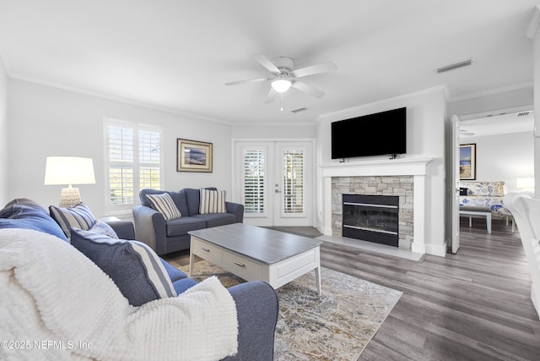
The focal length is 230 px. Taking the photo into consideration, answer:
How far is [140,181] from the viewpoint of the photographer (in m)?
3.93

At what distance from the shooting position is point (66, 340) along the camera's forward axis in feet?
1.93

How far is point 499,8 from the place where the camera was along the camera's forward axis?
174 cm

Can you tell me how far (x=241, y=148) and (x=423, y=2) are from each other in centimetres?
405

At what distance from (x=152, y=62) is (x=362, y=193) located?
3584 millimetres

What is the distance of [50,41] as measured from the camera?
2145 millimetres

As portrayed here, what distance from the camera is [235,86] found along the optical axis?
3172 mm

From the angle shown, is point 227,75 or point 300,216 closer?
point 227,75

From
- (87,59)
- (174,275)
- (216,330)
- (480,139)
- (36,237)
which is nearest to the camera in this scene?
(36,237)

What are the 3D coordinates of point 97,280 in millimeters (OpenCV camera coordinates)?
(-542, 313, 720)

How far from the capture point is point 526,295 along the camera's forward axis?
6.98 feet

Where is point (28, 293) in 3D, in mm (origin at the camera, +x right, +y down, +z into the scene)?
(-573, 268, 544)

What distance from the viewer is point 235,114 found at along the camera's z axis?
179 inches

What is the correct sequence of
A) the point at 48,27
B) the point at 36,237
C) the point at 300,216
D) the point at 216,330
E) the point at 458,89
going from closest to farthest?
the point at 36,237
the point at 216,330
the point at 48,27
the point at 458,89
the point at 300,216

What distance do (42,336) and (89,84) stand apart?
3.59m

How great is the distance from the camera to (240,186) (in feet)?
17.3

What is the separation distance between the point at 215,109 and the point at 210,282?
147 inches

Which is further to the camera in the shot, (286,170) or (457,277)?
(286,170)

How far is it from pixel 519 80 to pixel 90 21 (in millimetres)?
4787

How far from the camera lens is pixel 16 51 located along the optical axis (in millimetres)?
2301

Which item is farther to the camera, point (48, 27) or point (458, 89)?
point (458, 89)

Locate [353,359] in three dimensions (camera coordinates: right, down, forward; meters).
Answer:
(0.51, 1.09, 1.40)

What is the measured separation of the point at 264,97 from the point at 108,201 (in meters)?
2.91
